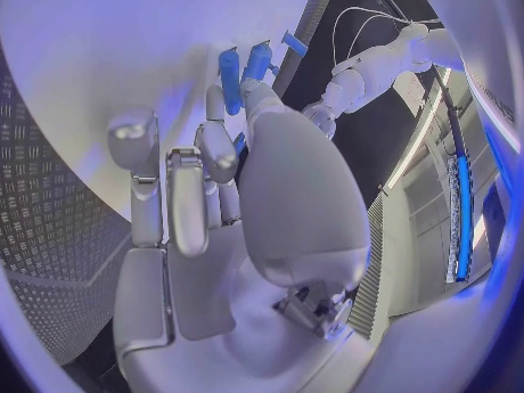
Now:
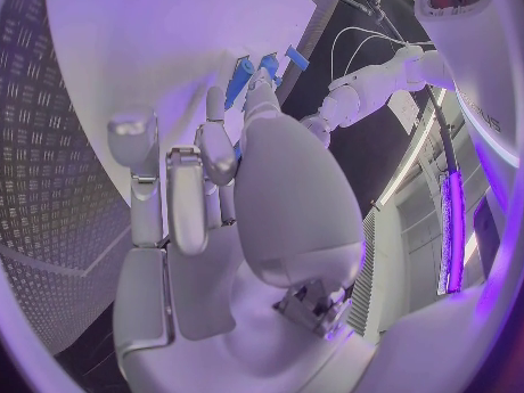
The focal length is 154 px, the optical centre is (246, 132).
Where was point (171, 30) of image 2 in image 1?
[137, 34]
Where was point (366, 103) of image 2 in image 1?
[371, 86]
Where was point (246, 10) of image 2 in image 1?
out of view
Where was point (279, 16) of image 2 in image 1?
[271, 0]
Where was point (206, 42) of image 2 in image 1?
[183, 40]
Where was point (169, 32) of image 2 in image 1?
[135, 37]
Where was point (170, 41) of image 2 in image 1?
[138, 47]
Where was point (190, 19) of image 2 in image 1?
[159, 18]
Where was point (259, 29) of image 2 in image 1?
[247, 16]
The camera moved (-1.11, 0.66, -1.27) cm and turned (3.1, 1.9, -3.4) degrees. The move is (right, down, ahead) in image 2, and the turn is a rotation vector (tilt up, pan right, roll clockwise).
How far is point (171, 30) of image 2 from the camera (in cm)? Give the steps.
In image 1: (137, 34)
Lens distortion: too large to triangulate
Depth by eye ≈ 6.9 cm
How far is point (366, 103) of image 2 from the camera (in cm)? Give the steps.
In image 1: (371, 86)
Lens distortion: too large to triangulate
Depth by eye ≈ 33.3 cm
